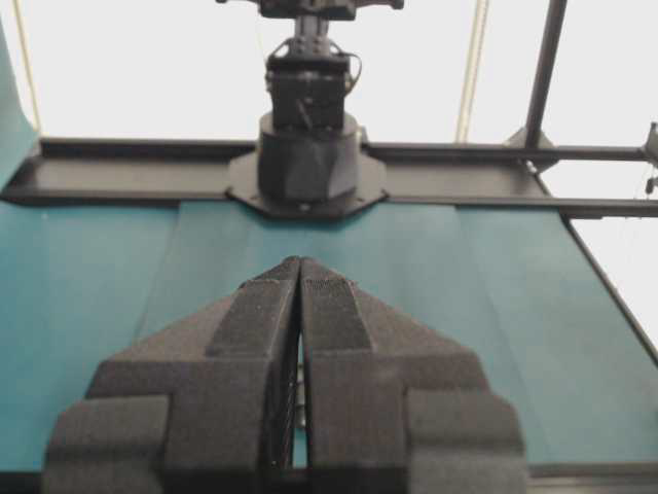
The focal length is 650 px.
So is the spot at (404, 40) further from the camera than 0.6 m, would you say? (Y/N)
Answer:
Y
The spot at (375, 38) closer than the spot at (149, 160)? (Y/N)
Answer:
N
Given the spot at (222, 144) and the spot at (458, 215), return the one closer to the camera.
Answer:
spot at (458, 215)
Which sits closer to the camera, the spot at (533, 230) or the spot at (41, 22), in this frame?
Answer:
spot at (533, 230)
